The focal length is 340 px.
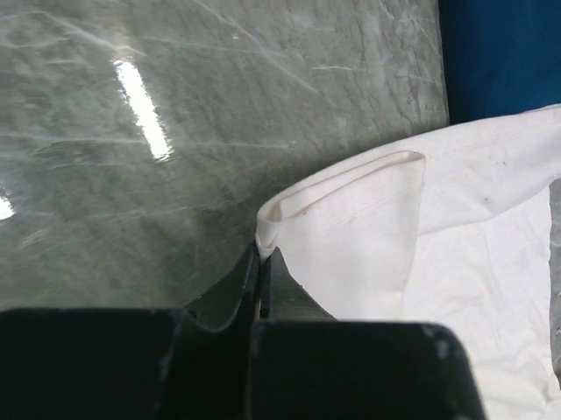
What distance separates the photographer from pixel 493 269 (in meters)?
0.336

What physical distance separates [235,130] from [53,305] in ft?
0.430

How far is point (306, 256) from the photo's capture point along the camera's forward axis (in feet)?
0.700

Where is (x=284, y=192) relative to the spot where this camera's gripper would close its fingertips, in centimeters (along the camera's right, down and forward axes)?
(0.9, -2.9, 4.4)

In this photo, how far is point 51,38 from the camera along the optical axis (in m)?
0.151

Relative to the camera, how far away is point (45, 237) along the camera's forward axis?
0.534ft

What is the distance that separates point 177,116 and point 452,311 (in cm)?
28.8

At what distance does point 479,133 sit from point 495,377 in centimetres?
27.4

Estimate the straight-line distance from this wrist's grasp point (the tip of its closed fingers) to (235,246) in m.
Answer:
0.064

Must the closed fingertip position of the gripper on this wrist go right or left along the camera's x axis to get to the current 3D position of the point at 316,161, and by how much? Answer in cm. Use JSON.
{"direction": "right", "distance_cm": 3.1}

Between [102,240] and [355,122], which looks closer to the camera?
[102,240]

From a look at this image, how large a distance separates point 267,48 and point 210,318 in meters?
0.171

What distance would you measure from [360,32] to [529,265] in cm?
31.6

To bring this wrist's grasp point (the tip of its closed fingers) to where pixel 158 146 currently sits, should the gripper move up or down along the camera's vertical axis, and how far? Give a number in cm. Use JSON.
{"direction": "up", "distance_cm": 5.2}

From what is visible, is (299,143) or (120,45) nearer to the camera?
(120,45)

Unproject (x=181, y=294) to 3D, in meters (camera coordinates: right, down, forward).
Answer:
(-0.057, 0.048, 0.199)

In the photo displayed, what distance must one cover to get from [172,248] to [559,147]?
0.339m

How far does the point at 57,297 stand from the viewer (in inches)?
6.68

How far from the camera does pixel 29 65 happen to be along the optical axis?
0.149 metres

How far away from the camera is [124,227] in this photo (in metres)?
0.178

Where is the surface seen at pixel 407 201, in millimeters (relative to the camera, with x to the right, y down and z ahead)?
(88, -7, 236)

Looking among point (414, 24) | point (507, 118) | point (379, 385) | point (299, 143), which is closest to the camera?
point (379, 385)

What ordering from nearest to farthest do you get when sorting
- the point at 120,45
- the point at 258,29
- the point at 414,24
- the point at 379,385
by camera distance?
the point at 379,385 < the point at 120,45 < the point at 258,29 < the point at 414,24

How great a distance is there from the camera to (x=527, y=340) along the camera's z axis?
1.266ft

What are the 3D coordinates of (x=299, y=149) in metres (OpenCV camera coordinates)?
(0.013, -0.040, 0.218)

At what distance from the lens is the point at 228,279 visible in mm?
102

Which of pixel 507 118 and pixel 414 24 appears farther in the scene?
pixel 507 118
